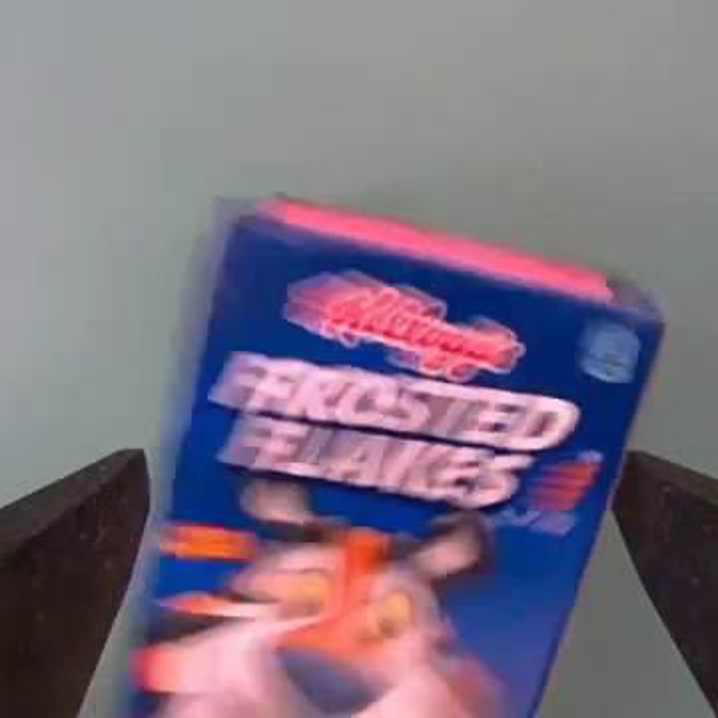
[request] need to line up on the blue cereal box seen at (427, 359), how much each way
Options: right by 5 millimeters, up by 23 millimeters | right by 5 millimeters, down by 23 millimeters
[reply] right by 5 millimeters, up by 23 millimeters
